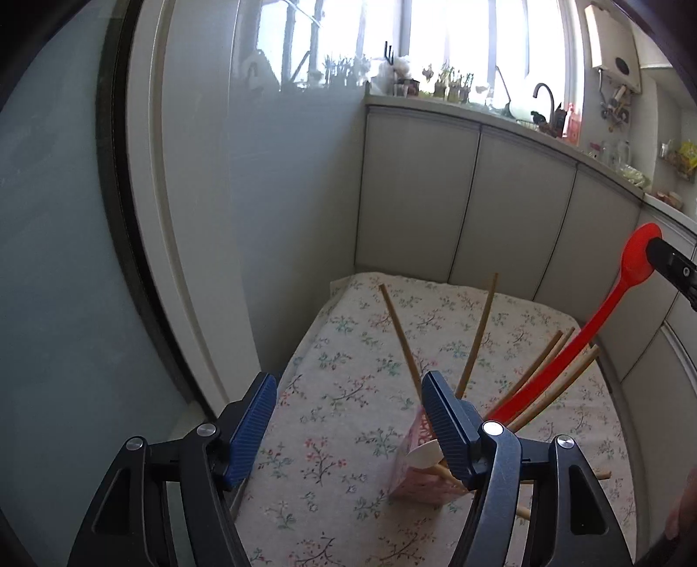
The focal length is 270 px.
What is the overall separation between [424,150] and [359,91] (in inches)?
12.08

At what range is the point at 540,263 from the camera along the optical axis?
877 mm

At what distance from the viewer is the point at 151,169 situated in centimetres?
9.0

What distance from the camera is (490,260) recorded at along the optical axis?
946mm

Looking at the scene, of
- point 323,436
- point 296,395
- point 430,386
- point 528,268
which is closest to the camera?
point 430,386

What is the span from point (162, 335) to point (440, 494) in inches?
10.56

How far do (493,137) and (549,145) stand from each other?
0.217 m

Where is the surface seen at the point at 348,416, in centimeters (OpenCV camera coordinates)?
(-0.2, 14.1, 32.5)

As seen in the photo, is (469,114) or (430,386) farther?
(469,114)

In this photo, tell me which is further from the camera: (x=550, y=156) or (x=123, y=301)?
(x=550, y=156)

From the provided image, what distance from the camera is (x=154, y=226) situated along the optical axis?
0.103 meters

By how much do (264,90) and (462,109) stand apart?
705 millimetres

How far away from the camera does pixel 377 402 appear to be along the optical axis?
34.7 cm

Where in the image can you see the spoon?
[627, 279]

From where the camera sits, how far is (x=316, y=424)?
309mm

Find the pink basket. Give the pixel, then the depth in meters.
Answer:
(418, 476), 0.181 meters

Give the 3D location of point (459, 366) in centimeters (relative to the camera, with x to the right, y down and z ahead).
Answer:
(18.1, 9.8, 40.9)

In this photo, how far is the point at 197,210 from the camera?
0.432 feet

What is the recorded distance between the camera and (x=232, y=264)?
0.183 meters
